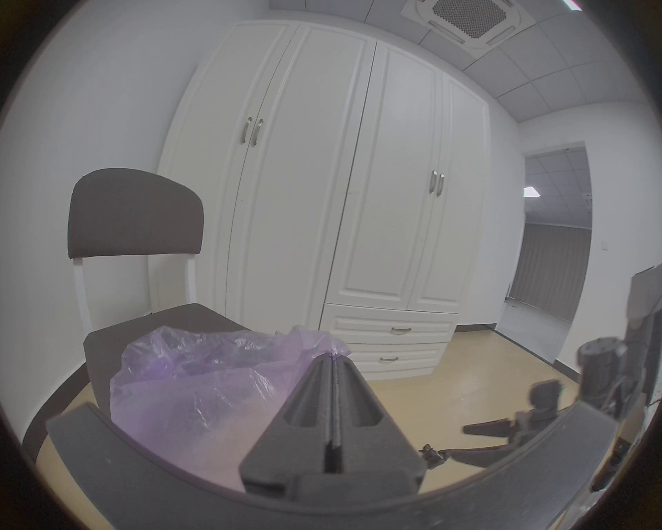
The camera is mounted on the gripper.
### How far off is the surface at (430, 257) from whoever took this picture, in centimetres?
Looks like 76.4 cm.

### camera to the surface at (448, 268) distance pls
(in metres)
The camera is 0.795 m from the surface at (448, 268).

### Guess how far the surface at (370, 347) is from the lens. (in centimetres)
That's 81.0 cm.

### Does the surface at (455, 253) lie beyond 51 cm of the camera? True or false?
True

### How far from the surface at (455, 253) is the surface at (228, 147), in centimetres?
~110.6 cm

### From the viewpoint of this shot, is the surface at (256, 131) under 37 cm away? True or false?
False

